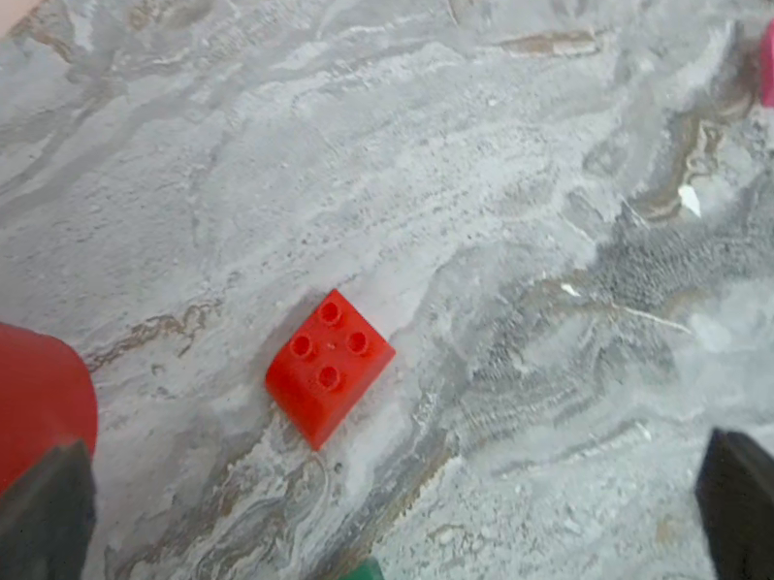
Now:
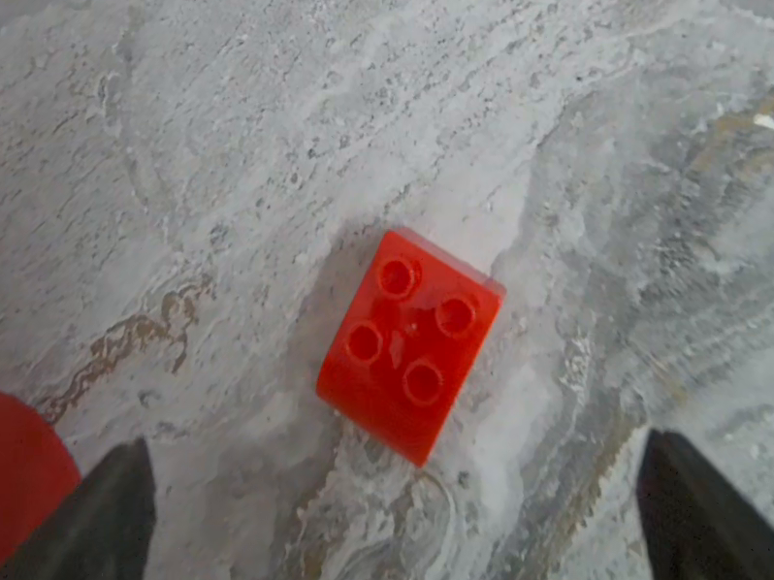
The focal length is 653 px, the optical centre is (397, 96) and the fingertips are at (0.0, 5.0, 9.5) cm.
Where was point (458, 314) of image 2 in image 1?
[360, 346]
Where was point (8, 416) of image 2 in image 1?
[61, 355]
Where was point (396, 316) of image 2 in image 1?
[325, 335]
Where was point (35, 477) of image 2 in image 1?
[66, 400]
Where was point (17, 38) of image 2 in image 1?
[152, 131]
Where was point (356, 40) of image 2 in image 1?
[349, 182]
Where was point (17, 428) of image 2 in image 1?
[65, 364]
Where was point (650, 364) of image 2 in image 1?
[469, 419]
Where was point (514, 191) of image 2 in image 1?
[416, 294]
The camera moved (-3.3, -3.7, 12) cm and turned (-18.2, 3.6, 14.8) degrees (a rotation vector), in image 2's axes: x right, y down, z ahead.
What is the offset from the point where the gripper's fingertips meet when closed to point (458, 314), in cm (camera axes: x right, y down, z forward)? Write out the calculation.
Same point in image 1: (360, 346)
Lens distortion: small
Corrected for the turn = (360, 346) rotated by (18.2, -3.6, -14.8) degrees = (358, 136)
Shift in y = 136 - 314 = -178 px
Pixels from centre = 136 - 96 = 40 px
Depth = (focal length * move down - pixels from centre * move ahead) / shift = (653 * (-3.7) - 40 * 12) / (-178) = (-2416.1 - 480) / (-178) = -2896.1 / (-178) = 16.3 cm
Right of the camera ≈ 1.5 cm
Down from the camera ≈ 5.1 cm
From the fingertips = (right, down, depth) - fingertips = (1.5, 5.1, 16.3) - (0.0, 5.0, 9.5) = (1.5, 0.1, 6.8) cm
Between the fingers? no
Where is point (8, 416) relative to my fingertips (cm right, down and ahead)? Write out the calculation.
Same point in image 1: (61, 355)
Lens distortion: small
Corrected for the turn = (61, 355) rotated by (18.2, -3.6, -14.8) degrees = (88, 217)
Shift in y = 217 - 416 = -199 px
Pixels from centre = 217 - 96 = 121 px
Depth = (focal length * move down - pixels from centre * move ahead) / shift = (653 * (-3.7) - 121 * 12) / (-199) = (-2416.1 - 1452) / (-199) = -3868.1 / (-199) = 19.4 cm
Right of the camera ≈ -11.6 cm
Down from the camera ≈ 8.9 cm
From the fingertips = (right, down, depth) - fingertips = (-11.6, 8.9, 19.4) - (0.0, 5.0, 9.5) = (-11.6, 3.9, 9.9) cm
Between the fingers? no
